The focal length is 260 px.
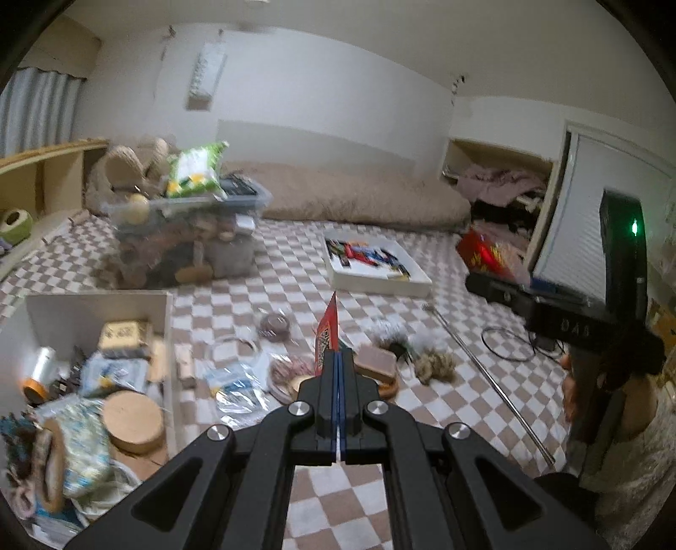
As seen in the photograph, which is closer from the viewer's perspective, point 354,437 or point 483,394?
point 354,437

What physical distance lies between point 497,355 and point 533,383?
0.372 ft

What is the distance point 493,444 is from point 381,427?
0.352 metres

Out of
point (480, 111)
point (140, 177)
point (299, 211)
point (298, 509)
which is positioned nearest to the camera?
point (298, 509)

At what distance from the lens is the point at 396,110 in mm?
1234

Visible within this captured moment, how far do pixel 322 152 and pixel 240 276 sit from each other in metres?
0.970

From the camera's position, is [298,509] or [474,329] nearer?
[298,509]

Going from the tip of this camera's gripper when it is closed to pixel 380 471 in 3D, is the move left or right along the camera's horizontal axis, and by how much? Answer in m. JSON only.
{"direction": "right", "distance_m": 0.052}

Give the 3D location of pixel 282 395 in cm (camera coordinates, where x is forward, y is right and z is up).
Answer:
(31.2, -6.9, -13.6)

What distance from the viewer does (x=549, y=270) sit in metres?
0.941

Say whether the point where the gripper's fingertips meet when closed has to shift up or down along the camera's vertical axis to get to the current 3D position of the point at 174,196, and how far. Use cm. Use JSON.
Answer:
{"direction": "up", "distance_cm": 21.3}

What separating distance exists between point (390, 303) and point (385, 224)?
25.71 inches

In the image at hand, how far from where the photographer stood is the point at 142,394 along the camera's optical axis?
7.86 inches

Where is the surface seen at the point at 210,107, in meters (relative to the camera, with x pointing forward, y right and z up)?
(0.910, -0.601, 0.879)

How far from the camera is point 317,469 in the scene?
0.780 ft

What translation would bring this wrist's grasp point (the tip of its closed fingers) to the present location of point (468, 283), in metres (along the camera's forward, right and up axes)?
(0.044, 0.099, 0.040)

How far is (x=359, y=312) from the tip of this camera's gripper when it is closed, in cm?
42.8

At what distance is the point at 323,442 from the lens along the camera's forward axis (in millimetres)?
69

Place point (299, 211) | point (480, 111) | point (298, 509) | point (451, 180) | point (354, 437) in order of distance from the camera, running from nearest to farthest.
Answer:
point (354, 437) → point (298, 509) → point (299, 211) → point (480, 111) → point (451, 180)

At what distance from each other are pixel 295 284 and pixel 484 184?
130.2cm

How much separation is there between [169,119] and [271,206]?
74.3 cm

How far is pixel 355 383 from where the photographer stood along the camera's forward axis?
9.5cm

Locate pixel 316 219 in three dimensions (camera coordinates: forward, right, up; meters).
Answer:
(1.064, -0.080, 0.298)

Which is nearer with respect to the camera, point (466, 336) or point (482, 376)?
point (482, 376)

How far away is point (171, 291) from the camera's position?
0.477 meters

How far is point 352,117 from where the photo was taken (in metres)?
1.188

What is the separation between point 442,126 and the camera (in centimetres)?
137.5
